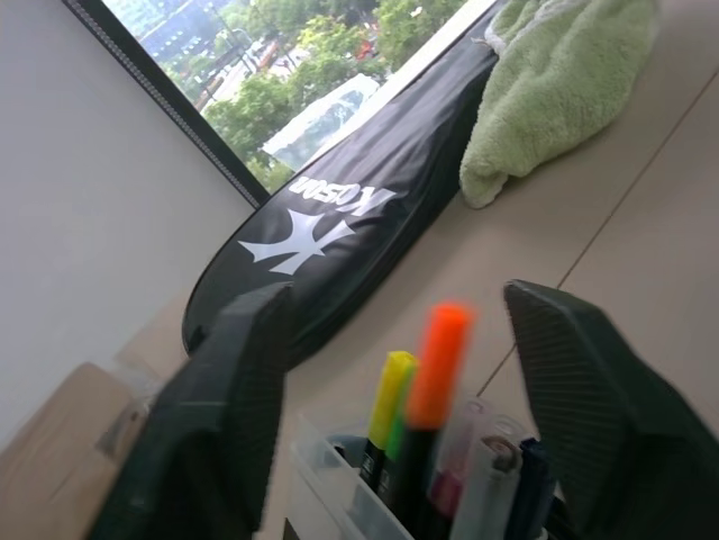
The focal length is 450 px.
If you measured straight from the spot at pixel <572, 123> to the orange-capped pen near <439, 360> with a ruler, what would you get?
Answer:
19.9 centimeters.
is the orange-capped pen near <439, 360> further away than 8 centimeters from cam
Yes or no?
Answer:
Yes.
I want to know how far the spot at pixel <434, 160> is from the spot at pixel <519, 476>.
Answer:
21.9 centimeters.
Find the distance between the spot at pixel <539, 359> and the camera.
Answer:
8.8 centimeters.
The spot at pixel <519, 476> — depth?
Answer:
10.4 centimeters.
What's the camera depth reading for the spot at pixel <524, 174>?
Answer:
27.2 centimeters.
